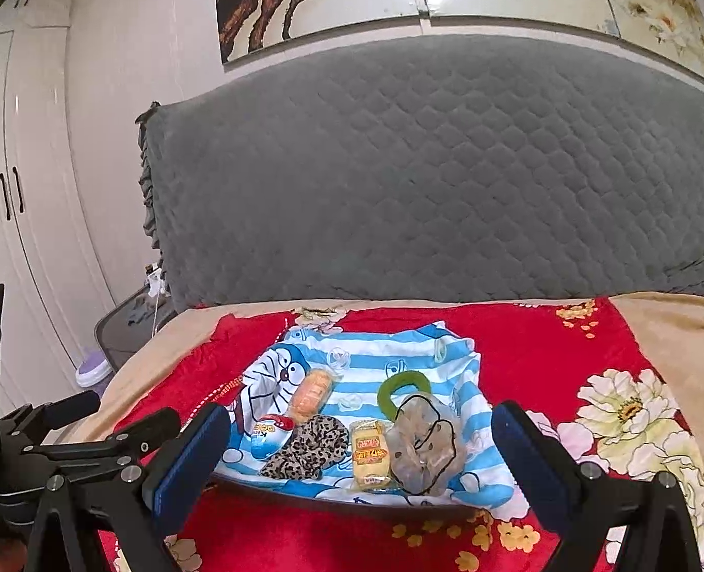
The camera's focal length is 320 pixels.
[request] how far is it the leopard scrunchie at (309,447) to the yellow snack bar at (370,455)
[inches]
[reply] 2.9 inches
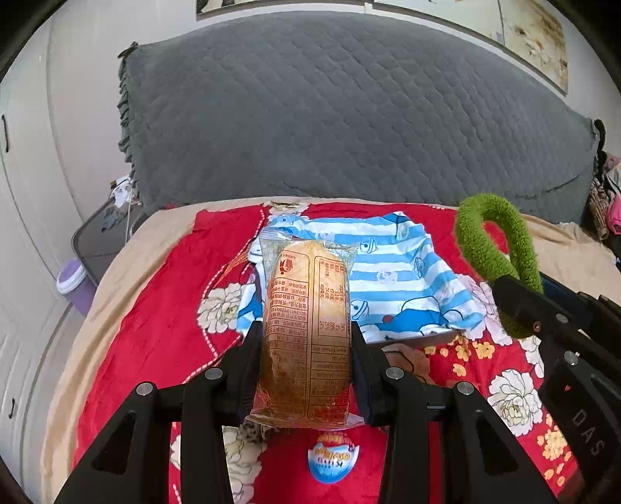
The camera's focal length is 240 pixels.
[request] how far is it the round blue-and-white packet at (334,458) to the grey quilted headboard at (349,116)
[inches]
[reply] 27.4 inches
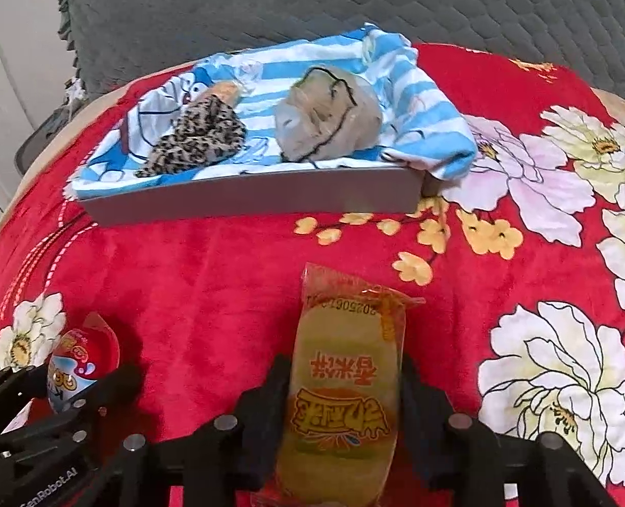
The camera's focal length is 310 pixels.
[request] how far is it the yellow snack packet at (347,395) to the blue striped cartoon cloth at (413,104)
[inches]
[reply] 8.0 inches
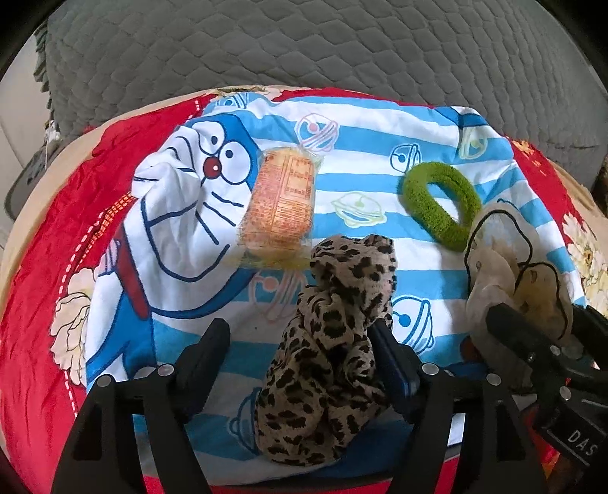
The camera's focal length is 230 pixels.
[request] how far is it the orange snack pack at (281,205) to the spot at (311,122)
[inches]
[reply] 3.5 inches
